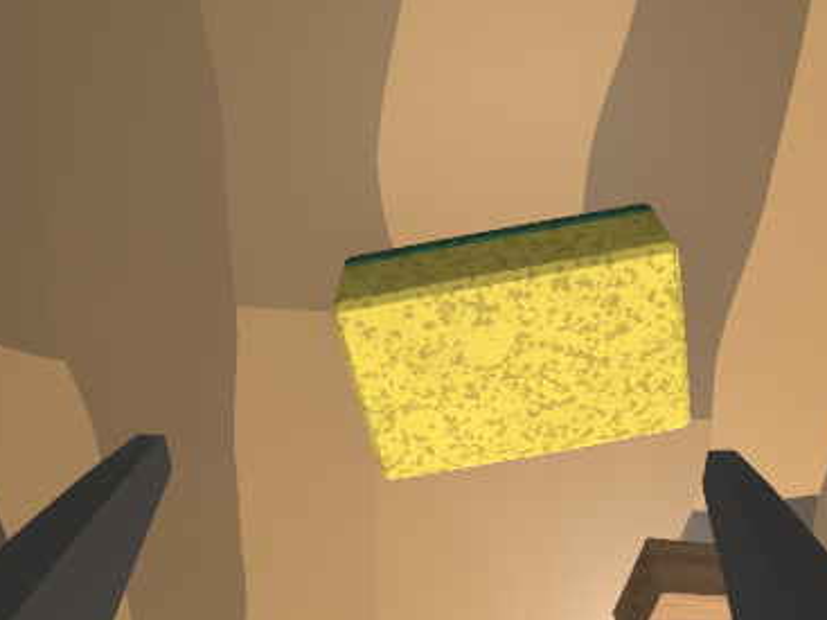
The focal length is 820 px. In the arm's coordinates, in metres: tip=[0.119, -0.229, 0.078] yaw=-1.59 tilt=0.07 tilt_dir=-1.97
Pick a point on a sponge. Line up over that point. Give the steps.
Sponge: at (517, 341)
Spot straight below the gripper: (437, 204)
Gap right in the picture ≈ 0.020 m
Gap up in the picture ≈ -0.026 m
Picture right, in the arm's axes = (cos(yaw), sin(yaw)) = (cos(-1.59), sin(-1.59)) = (-0.019, -1.000)
Picture up, in the arm's axes = (-sin(yaw), cos(yaw)) = (1.000, -0.019)
Move = gap right × picture right + gap up × picture up = 0.020 × (-0.019, -1.000) + (-0.026) × (1.000, -0.019) = (-0.026, -0.020) m
New position = tip + move = (0.119, -0.229) + (-0.026, -0.020) = (0.093, -0.249) m
Length of the move = √((-0.026)² + (-0.020)²) = 0.033 m
Lined up already (within 0.02 m)? 0.033 ≥ 0.02, so no
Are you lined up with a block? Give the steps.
Block: at (677, 609)
Spot straight below the gripper: (437, 204)
Gap right in the picture ≈ 0.078 m
Gap up in the picture ≈ -0.135 m
Picture right, in the arm's axes = (cos(yaw), sin(yaw)) = (cos(-1.59), sin(-1.59)) = (-0.019, -1.000)
Picture up, in the arm's axes = (-sin(yaw), cos(yaw)) = (1.000, -0.019)
Move = gap right × picture right + gap up × picture up = 0.078 × (-0.019, -1.000) + (-0.135) × (1.000, -0.019) = (-0.136, -0.075) m
New position = tip + move = (0.119, -0.229) + (-0.136, -0.075) = (-0.017, -0.304) m
Length of the move = √((-0.136)² + (-0.075)²) = 0.155 m
Lined up (within 0.02 m)? 0.155 ≥ 0.02, so no
